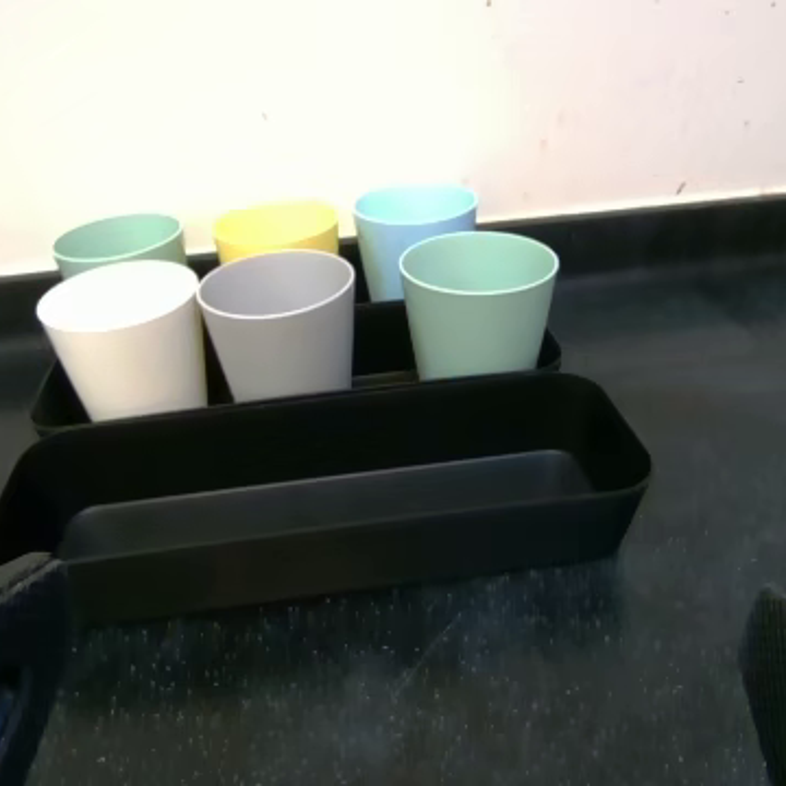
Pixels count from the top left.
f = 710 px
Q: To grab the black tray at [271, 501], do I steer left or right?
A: Confirmed: left.
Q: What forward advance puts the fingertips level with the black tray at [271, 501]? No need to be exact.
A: Close to 0.20 meters.
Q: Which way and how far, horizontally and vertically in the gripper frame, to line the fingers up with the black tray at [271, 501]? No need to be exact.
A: Go 0.06 meters left and 0.12 meters down.
